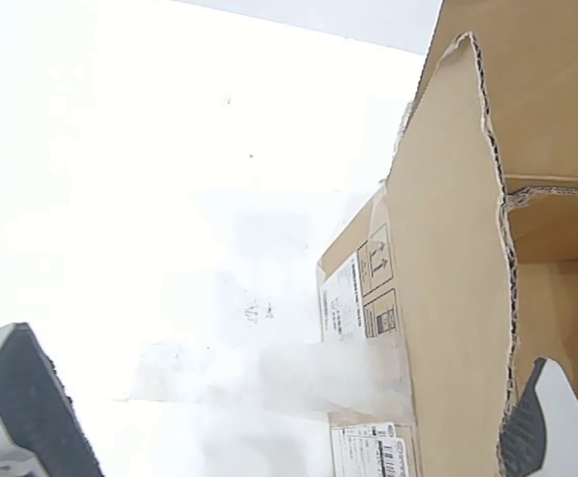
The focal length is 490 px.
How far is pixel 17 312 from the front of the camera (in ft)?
1.180

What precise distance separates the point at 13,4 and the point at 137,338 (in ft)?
1.007

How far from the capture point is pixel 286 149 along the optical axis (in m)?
0.456

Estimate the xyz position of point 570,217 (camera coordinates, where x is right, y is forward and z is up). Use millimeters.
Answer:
(204, 354, 16)

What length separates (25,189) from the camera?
39.3 cm

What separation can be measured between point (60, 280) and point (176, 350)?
0.344ft

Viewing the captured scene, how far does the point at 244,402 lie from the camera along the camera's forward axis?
37.3cm

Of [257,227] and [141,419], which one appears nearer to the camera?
[141,419]

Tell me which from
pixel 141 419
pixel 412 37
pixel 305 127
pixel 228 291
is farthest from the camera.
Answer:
pixel 412 37

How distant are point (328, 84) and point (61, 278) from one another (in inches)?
11.70

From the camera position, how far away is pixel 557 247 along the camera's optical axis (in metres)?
0.426

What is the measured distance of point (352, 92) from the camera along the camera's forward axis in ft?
1.610

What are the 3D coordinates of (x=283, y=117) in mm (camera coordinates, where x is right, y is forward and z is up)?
(-5, 465, 107)

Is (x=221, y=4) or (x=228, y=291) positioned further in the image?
(x=221, y=4)

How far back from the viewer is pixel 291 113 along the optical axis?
0.469 meters

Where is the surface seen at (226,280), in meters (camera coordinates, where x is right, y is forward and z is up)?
(-0.051, 0.404, -0.035)

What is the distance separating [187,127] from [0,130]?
0.489ft

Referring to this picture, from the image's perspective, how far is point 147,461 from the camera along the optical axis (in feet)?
1.122

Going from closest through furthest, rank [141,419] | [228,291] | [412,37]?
[141,419]
[228,291]
[412,37]

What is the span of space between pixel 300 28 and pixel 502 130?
278mm

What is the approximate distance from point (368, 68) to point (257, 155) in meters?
0.149

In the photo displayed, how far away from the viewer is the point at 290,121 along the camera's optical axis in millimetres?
465

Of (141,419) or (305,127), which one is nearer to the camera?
(141,419)
